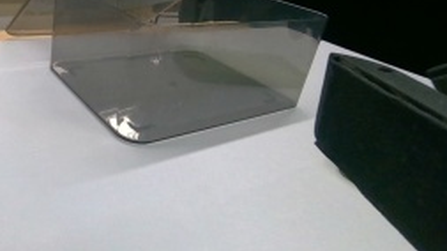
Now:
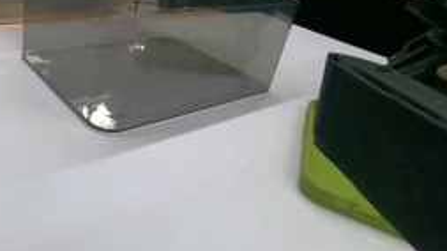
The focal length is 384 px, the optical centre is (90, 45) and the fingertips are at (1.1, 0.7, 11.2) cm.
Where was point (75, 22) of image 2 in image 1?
[104, 34]
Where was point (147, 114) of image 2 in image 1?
[175, 126]
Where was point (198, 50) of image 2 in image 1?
[225, 64]
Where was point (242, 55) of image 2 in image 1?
[269, 70]
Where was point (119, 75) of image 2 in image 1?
[146, 87]
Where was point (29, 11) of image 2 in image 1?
[58, 23]
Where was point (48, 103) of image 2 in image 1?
[77, 113]
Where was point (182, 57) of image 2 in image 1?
[209, 71]
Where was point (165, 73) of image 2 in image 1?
[192, 86]
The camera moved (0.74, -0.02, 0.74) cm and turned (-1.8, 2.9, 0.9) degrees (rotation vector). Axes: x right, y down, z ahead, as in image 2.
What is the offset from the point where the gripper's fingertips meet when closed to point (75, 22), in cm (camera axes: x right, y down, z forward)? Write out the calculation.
Same point in image 1: (104, 34)
Lens distortion: small
Without the rotation = (104, 34) rotated by (1.8, -2.9, -0.9) degrees = (84, 22)
Disparity in x = 84 - 75 = 9 px, too small to triangulate
Estimated depth: about 29.5 cm
Right of the camera = (x - centre x) * depth / focal length = (75 - 90) * 29.5 / 384 = -1.2 cm
Down from the camera = (y - centre y) * depth / focal length = (22 - 45) * 29.5 / 384 = -1.8 cm
Offset = (right, down, depth) - fingertips = (-1.2, -1.8, 29.5) - (1.1, 0.7, 11.2) = (-2.3, -2.5, 18.3) cm
Is that point where the fingertips would close? no
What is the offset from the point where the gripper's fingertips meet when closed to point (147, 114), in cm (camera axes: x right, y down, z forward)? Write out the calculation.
Same point in image 1: (175, 126)
Lens distortion: small
Without the rotation = (175, 126) rotated by (1.8, -2.9, -0.9) degrees = (156, 112)
Disparity in x = 156 - 147 = 9 px, too small to triangulate
Estimated depth: about 30.4 cm
Right of the camera = (x - centre x) * depth / focal length = (147 - 90) * 30.4 / 384 = 4.5 cm
Down from the camera = (y - centre y) * depth / focal length = (114 - 45) * 30.4 / 384 = 5.5 cm
Offset = (right, down, depth) - fingertips = (4.5, 5.5, 30.4) - (1.1, 0.7, 11.2) = (3.4, 4.8, 19.2) cm
Is that point where the fingertips would close? no
